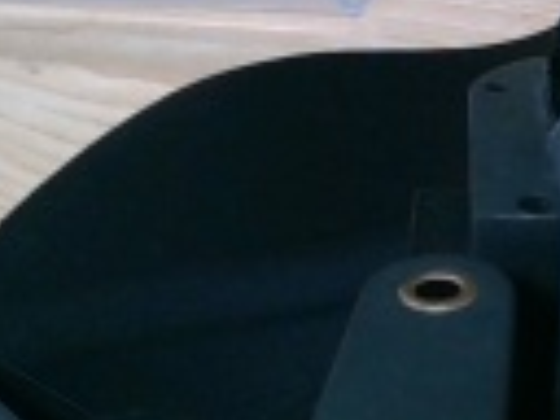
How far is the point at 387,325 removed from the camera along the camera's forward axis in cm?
7.2

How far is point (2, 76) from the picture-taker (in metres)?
0.397

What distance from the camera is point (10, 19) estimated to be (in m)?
0.424

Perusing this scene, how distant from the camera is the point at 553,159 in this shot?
0.292 ft

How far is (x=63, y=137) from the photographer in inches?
13.74

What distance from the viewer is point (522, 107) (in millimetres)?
109

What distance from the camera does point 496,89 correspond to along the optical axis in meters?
0.119

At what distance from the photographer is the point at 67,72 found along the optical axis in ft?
1.222
